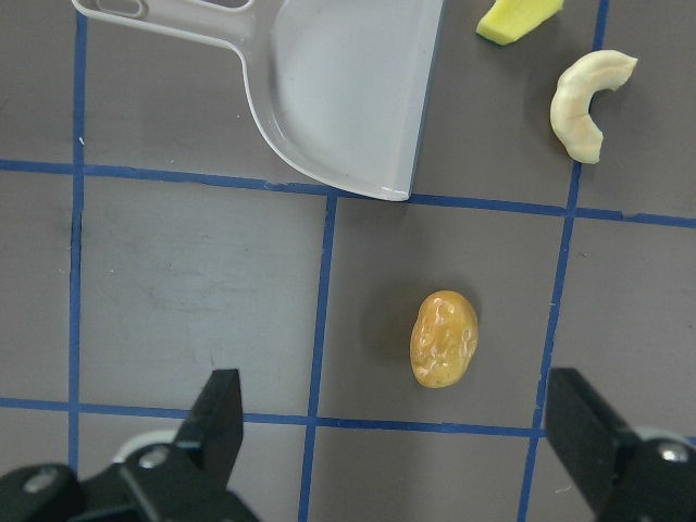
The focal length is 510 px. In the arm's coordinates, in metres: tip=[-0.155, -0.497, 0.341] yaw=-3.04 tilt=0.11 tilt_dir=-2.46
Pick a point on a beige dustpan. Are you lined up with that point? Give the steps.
Beige dustpan: at (348, 88)
Spot straight below the gripper: (345, 247)
Offset right in the image ≈ 0.005 m
Offset up in the image ≈ 0.149 m
Image right, in the arm's axes = (cos(yaw), sin(yaw)) = (cos(-3.04), sin(-3.04)) = (-0.995, -0.101)
Image up, in the arm's axes = (-sin(yaw), cos(yaw)) = (0.101, -0.995)
Move = offset right × image right + offset up × image up = 0.005 × (-0.995, -0.101) + 0.149 × (0.101, -0.995) = (0.010, -0.149) m
Goal = tip + move = (-0.155, -0.497) + (0.010, -0.149) = (-0.145, -0.646) m
Length of the move = √(0.010² + (-0.149)²) = 0.149 m
Lined up (within 0.02 m)? 0.149 ≥ 0.02, so no
